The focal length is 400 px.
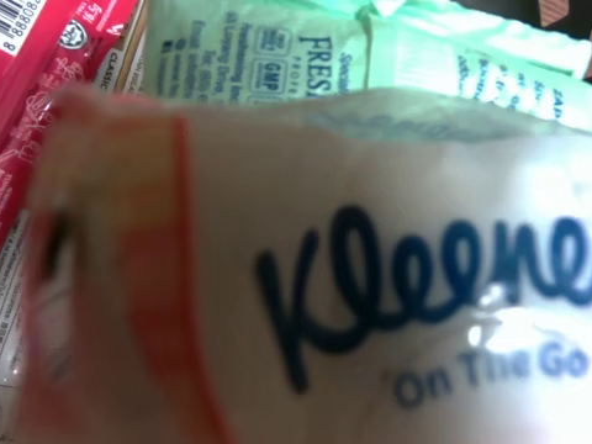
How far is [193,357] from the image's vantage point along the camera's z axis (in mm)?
58

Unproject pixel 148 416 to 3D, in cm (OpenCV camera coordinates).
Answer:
(-2.1, 2.8, 5.8)

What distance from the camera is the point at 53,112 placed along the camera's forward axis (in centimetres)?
10.8

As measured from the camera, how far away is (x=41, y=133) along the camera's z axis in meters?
0.108

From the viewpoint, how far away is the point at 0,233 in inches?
4.23

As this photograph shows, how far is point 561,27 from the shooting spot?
0.155 meters

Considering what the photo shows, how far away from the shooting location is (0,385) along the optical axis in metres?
0.113

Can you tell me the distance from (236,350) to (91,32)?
10.1cm

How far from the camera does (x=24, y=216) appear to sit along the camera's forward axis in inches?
4.36

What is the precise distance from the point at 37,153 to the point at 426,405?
0.360ft

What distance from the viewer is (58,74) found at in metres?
0.109

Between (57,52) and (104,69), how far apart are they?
1.1cm

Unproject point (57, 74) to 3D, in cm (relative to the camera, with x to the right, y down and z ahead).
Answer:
(-6.3, -3.9, 10.9)

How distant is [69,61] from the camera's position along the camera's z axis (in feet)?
0.362

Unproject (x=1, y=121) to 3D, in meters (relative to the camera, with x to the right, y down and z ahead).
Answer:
(-0.074, -0.025, 0.105)
